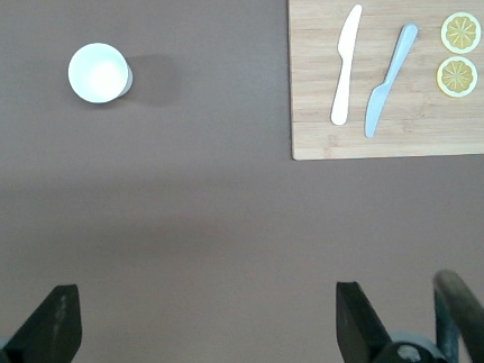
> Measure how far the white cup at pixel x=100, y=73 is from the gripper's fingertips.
0.446 m
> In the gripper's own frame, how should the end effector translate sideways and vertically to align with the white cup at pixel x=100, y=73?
left: 0.160 m; up: 0.087 m
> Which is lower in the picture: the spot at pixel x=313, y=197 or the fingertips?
the fingertips
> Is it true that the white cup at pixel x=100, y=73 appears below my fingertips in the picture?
no
